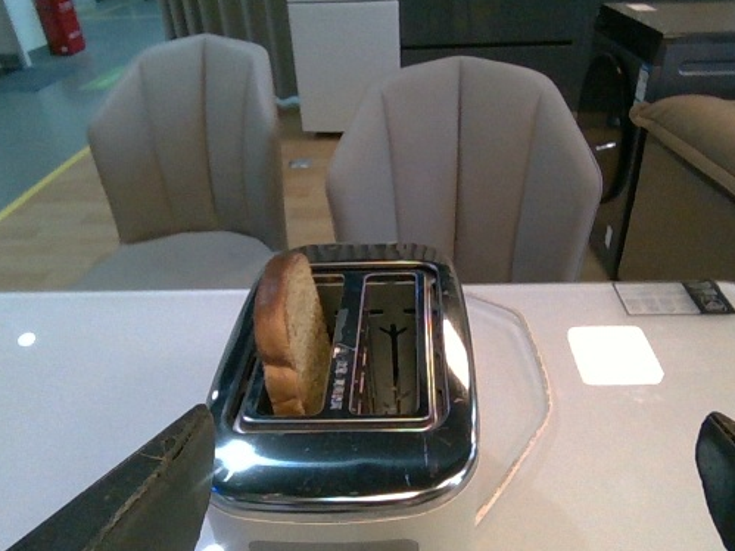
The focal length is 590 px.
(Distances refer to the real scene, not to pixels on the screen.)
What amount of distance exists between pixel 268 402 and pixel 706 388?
0.471 metres

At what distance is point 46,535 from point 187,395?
56.7 centimetres

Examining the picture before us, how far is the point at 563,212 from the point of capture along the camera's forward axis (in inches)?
41.03

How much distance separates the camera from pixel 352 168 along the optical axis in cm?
105.6

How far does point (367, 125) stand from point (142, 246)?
0.730m

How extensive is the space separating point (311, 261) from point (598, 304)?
0.420 meters

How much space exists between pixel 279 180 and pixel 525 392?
98.6cm

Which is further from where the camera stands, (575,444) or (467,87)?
(467,87)

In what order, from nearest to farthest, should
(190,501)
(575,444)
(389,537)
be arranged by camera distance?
(190,501), (389,537), (575,444)

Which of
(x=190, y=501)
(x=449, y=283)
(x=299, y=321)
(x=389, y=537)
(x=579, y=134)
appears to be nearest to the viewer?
(x=190, y=501)

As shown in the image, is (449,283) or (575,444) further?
(575,444)

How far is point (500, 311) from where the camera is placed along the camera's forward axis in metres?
0.696

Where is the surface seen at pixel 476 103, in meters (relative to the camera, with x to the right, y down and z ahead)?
(0.204, -0.319, 1.093)

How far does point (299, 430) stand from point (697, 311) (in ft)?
1.885

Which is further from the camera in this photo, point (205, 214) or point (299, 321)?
point (205, 214)

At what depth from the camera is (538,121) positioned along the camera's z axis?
3.472 ft

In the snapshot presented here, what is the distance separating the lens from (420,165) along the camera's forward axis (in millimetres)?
1118

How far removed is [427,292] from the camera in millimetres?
408

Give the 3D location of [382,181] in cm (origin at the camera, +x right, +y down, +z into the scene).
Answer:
(2.9, -17.4, 110.4)

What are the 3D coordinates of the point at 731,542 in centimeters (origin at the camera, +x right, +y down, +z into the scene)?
(5.7, 4.2, 8.5)

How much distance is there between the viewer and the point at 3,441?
0.574 m

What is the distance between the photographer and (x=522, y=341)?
25.61 inches

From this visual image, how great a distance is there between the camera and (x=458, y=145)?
111.6cm
